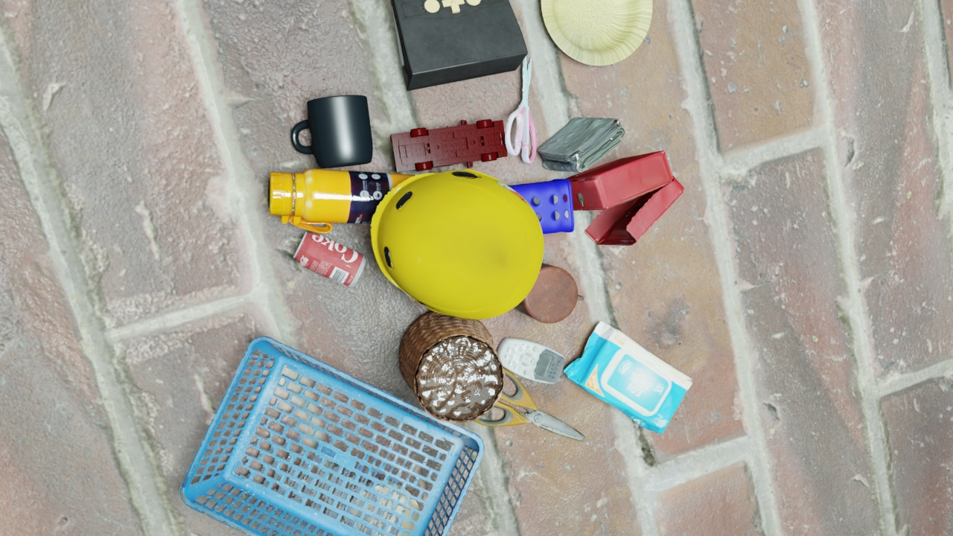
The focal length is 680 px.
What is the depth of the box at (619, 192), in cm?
105.6
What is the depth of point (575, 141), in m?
1.017
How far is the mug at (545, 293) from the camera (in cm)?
107.2
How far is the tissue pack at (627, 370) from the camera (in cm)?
114.5
